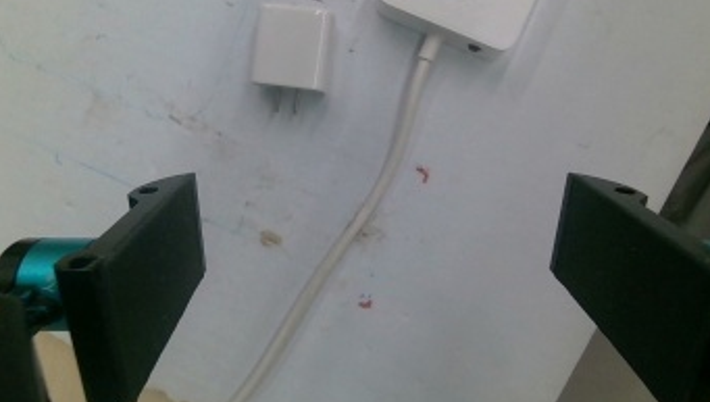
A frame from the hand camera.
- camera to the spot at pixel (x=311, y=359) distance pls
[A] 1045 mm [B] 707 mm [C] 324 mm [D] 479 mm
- C
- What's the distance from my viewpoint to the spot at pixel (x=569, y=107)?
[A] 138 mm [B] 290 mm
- B
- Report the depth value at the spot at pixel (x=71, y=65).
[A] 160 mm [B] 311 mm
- B
